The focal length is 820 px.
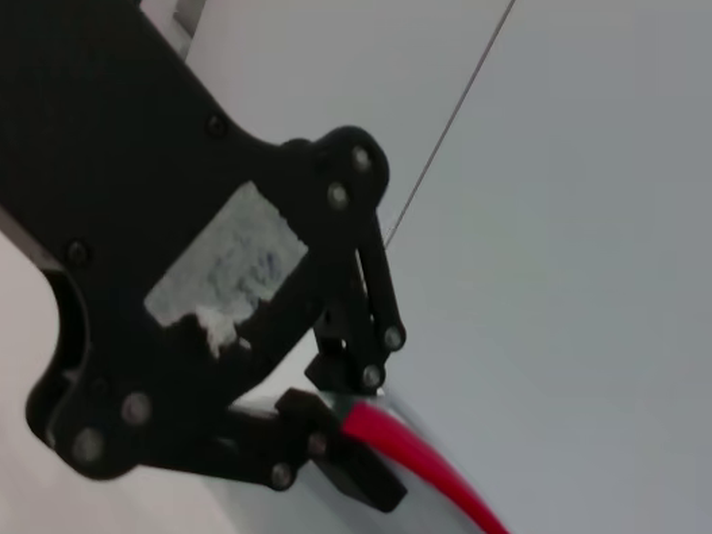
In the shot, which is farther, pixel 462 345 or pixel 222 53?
pixel 222 53

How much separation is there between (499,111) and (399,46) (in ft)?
0.373

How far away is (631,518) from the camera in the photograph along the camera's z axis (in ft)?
1.409

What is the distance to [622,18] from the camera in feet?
1.466

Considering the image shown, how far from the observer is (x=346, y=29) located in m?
0.642

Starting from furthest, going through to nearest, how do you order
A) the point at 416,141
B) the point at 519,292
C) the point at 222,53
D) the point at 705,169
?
the point at 222,53 → the point at 416,141 → the point at 519,292 → the point at 705,169

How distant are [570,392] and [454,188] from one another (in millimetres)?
160

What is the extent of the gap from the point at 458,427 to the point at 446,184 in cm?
16.2

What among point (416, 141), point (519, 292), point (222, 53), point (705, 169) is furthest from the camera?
point (222, 53)

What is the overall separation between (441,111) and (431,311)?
138 mm

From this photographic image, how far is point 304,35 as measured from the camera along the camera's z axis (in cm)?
68.7

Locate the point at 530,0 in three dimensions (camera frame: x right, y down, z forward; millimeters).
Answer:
(107, -164, 499)

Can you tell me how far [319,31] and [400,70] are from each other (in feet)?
0.370

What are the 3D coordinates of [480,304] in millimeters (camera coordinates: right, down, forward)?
(80, 24, 525)

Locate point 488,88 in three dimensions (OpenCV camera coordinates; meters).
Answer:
(0.086, -0.115, 0.525)

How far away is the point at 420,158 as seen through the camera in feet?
1.879

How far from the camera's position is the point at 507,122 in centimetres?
51.2

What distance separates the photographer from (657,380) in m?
0.426

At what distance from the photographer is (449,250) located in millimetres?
551

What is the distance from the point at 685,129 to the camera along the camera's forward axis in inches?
16.44

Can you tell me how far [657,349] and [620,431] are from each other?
0.163ft

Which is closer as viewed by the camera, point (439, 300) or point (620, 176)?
point (620, 176)

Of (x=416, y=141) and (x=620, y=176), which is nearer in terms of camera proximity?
(x=620, y=176)
